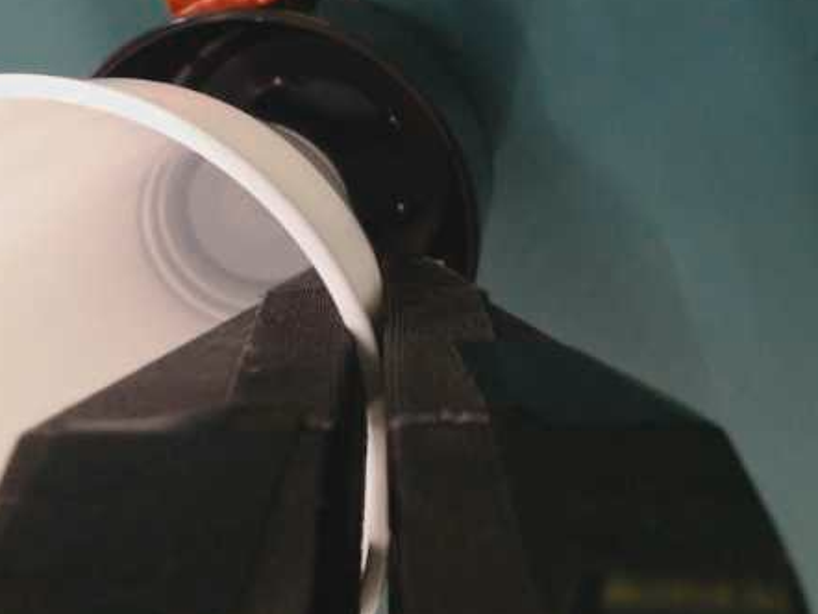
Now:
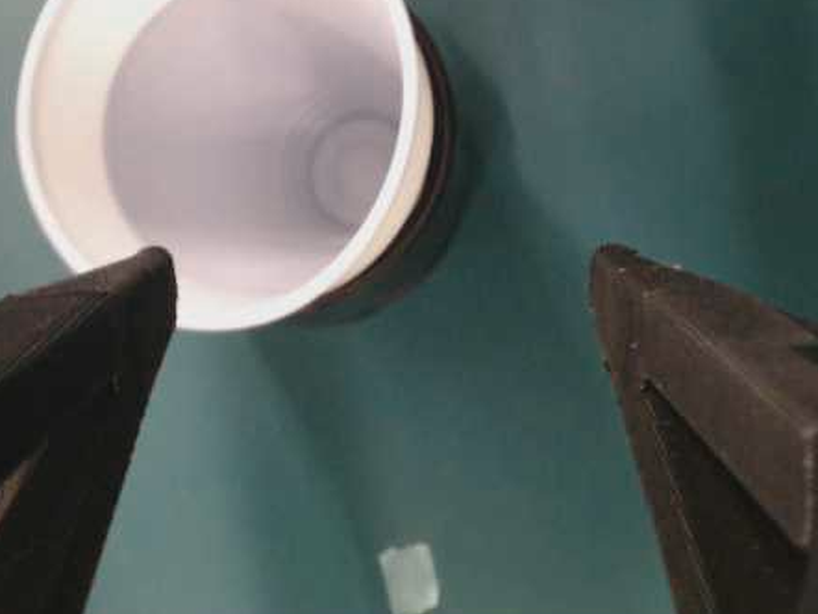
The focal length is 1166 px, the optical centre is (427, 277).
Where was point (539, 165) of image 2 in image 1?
[571, 109]
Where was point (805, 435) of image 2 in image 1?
on the gripper
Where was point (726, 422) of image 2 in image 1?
on the gripper
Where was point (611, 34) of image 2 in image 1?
out of view
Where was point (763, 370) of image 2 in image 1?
on the gripper
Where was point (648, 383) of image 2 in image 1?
on the gripper
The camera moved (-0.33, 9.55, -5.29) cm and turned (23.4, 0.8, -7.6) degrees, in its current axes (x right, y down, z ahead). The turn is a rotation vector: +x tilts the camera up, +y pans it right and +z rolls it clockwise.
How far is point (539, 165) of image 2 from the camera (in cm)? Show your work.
Same point in image 1: (571, 109)
Lens distortion: small
Without the rotation = (571, 109) rotated by (-23.4, -0.8, 7.6) degrees = (547, 613)
Disparity in y = 613 − 165 = 448 px
Pixels from centre = 613 − 277 = 336 px
Depth = (focal length × move down − pixels from centre × move ahead) / disparity = (1166 × 9.55 − 336 × (-5.29)) / 448 = (11135.3 − (-1777.44)) / 448 = 12912.74 / 448 = 28.8 cm
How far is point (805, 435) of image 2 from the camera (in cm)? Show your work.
Same point in image 1: it moves with the camera, so can't triangulate
Depth ≈ 6.9 cm
